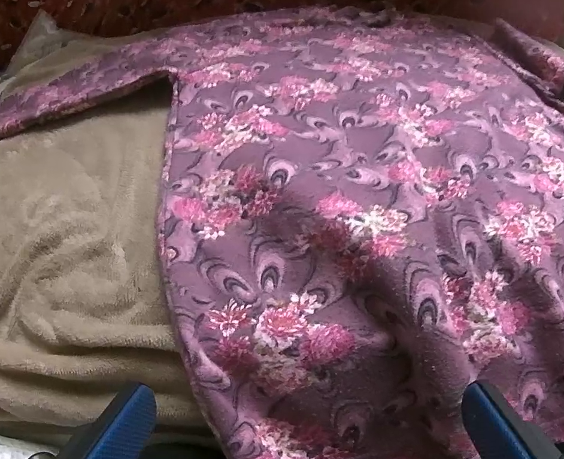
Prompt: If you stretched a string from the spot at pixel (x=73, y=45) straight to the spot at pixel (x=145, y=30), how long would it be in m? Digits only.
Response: 0.146

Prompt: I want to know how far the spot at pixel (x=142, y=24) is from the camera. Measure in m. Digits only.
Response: 0.564

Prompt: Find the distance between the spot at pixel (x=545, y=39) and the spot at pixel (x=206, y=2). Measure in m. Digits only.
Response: 0.650

